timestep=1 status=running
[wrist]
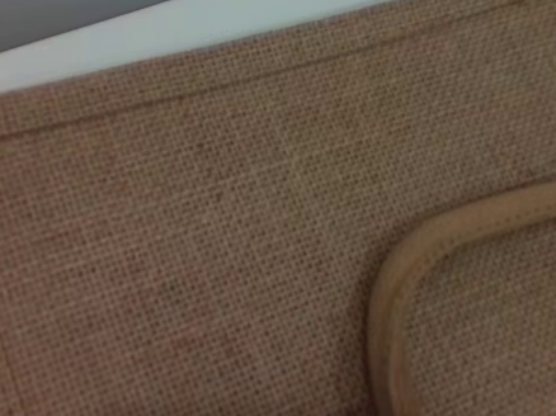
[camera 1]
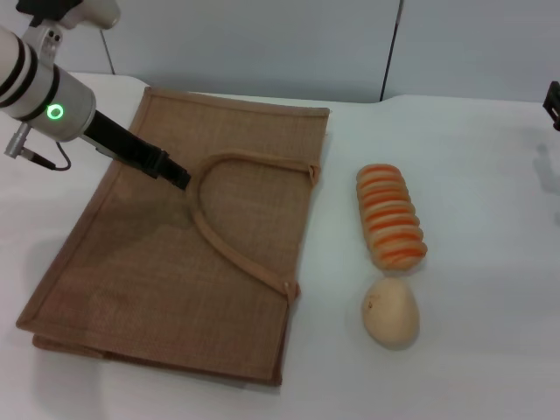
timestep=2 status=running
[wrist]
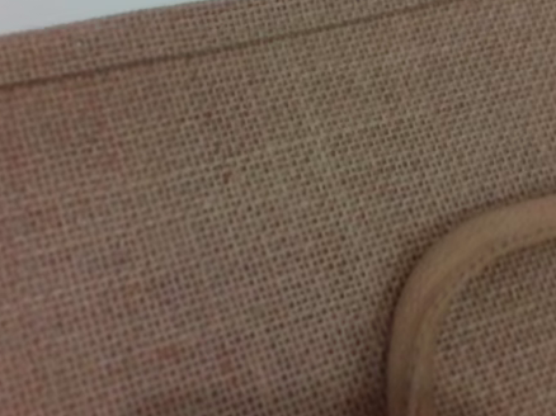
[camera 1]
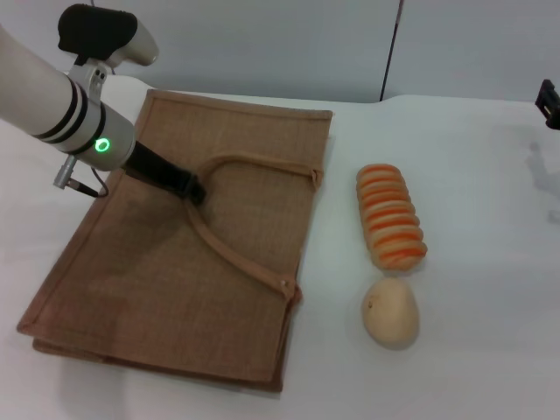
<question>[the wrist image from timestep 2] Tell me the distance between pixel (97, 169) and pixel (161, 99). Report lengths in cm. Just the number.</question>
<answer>2.9</answer>
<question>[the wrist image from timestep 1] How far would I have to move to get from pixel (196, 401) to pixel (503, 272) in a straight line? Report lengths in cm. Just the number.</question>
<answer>12.0</answer>
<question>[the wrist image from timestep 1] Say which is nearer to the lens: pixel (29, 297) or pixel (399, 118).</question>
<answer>pixel (29, 297)</answer>
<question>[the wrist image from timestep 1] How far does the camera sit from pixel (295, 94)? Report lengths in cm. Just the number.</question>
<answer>29.0</answer>
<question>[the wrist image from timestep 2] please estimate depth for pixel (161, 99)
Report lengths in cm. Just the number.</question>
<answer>23.0</answer>
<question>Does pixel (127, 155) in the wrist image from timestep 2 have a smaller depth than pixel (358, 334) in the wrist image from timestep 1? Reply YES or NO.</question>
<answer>YES.</answer>
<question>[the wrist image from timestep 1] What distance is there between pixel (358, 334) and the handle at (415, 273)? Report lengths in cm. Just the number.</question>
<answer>3.0</answer>
